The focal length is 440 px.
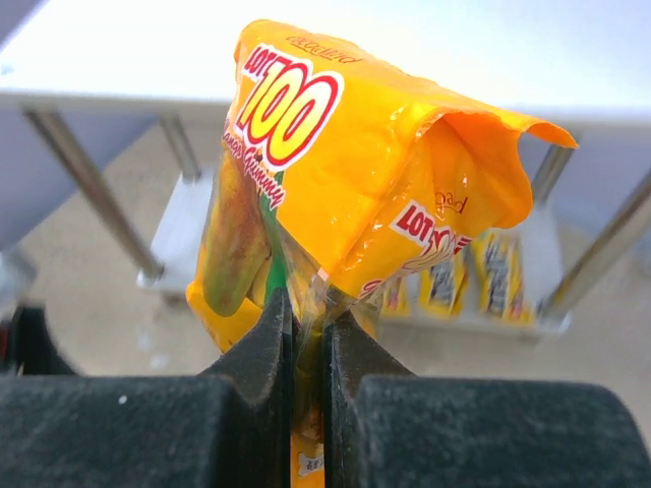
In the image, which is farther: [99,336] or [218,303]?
[99,336]

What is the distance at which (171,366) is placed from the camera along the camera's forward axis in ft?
1.764

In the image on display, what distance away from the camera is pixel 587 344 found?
0.527 m

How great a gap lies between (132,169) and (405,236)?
725 mm

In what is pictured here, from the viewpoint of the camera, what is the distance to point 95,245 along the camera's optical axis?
25.44 inches

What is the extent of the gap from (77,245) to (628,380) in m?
0.744

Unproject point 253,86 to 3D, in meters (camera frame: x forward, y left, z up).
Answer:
(0.134, 0.022, 0.048)

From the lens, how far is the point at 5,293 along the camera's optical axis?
26.4cm

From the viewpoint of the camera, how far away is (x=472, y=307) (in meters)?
0.479

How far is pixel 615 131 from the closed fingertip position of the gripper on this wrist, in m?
0.217

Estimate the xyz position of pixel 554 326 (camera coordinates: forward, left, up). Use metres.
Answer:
(0.471, -0.243, -0.088)

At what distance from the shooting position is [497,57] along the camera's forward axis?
0.282m

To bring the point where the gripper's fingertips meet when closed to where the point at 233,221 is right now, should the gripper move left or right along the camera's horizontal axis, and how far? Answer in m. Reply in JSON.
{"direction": "left", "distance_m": 0.027}

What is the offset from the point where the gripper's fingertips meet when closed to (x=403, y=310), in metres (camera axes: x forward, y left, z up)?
(0.330, -0.089, -0.054)

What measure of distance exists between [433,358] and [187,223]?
0.355 metres

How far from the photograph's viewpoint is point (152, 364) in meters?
0.540

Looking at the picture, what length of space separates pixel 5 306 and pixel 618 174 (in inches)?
25.65

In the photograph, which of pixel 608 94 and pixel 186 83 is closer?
pixel 608 94

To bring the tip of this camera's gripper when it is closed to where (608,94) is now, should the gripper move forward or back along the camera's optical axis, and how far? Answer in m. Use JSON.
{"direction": "forward", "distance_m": 0.108}

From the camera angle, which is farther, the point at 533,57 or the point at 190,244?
the point at 190,244

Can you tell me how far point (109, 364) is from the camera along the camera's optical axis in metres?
0.543

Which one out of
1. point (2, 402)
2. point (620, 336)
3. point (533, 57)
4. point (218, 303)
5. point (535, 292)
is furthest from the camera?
point (620, 336)

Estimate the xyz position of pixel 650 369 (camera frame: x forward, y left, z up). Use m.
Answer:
(0.508, -0.372, -0.144)

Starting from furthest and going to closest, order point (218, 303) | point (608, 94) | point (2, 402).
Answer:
point (608, 94), point (218, 303), point (2, 402)

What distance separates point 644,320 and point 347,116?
0.593 meters

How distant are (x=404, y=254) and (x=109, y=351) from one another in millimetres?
554

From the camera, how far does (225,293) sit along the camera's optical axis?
0.569 feet
